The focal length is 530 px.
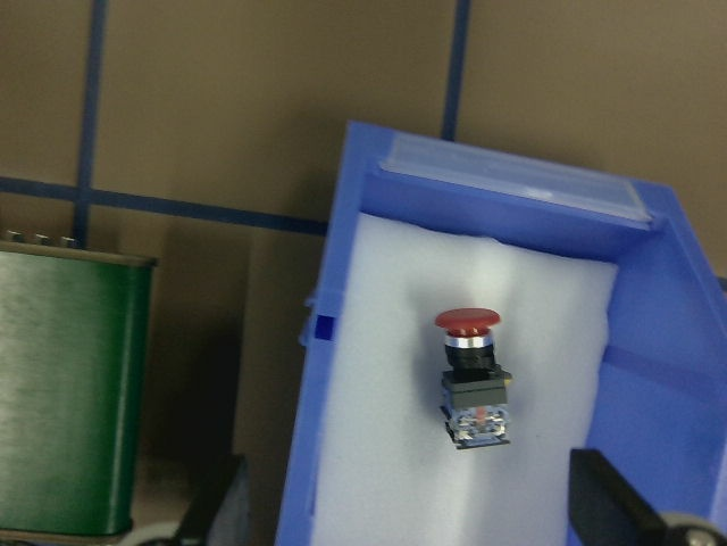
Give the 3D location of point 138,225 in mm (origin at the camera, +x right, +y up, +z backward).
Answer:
(-152, 32, -352)

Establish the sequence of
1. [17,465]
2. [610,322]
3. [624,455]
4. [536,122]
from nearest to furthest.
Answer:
[17,465] → [624,455] → [610,322] → [536,122]

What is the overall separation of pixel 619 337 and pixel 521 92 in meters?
0.175

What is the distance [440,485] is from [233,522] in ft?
0.781

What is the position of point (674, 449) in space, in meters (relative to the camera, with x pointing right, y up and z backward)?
(0.159, -0.091, -0.271)

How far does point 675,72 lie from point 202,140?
330 mm

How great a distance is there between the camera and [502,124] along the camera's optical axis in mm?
364

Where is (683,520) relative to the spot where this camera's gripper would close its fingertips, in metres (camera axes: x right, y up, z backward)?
(0.125, -0.049, -0.065)

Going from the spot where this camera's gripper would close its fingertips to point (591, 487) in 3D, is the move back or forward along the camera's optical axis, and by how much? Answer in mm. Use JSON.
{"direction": "back", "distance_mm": 30}

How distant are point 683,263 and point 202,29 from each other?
0.327m

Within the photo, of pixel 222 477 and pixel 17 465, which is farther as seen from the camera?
pixel 17 465

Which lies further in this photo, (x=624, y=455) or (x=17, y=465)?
(x=624, y=455)

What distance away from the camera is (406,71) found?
1.173 ft

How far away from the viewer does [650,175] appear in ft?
1.221

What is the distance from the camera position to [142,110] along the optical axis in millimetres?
349

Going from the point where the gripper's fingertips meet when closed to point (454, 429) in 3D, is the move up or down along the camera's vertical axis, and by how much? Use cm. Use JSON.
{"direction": "down", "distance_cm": 3.4}

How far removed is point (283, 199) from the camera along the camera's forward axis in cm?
35.7

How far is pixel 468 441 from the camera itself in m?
0.313

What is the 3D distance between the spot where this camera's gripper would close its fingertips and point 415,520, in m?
0.209

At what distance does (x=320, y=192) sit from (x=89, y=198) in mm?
153

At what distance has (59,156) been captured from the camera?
1.138 feet

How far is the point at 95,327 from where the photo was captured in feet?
0.932

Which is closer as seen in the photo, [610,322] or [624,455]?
[624,455]

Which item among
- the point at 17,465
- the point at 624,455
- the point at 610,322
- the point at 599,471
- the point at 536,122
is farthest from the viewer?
the point at 536,122

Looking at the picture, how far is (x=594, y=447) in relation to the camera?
33.8cm

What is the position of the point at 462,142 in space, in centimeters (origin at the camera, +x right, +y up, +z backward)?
(6.7, 9.0, -36.4)

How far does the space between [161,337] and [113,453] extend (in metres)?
0.087
